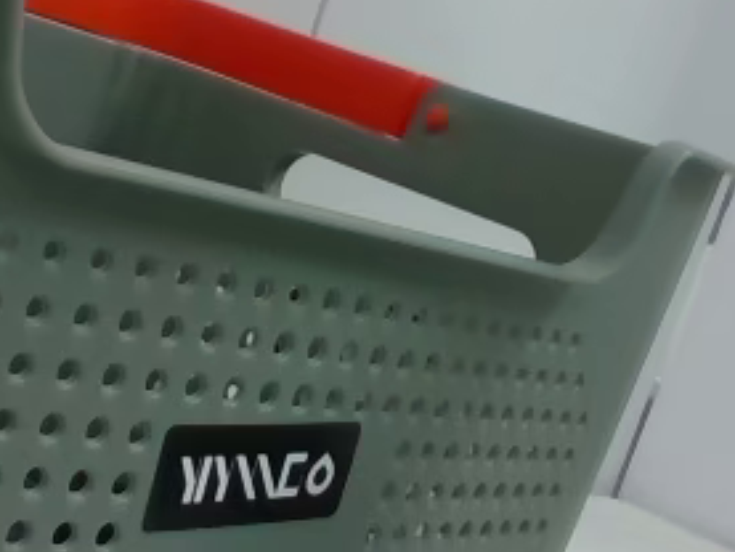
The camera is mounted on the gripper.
The camera is separated from the orange-red bar at (229,38) by 22.5 inches.
The spot at (94,534) appears at a camera distance of 11.5 inches.
Checking the spot at (346,537) against the spot at (163,457), the farther from the camera turns out to be the spot at (346,537).
The camera depth at the spot at (271,537) is 13.0 inches.
In this photo, of the spot at (680,86) and the spot at (555,388), the more distant one is the spot at (680,86).
In camera coordinates, the spot at (463,14) has a depth of 28.5 inches.
The orange-red bar at (229,38) and the spot at (555,388) sit about 8.8 inches from each other.
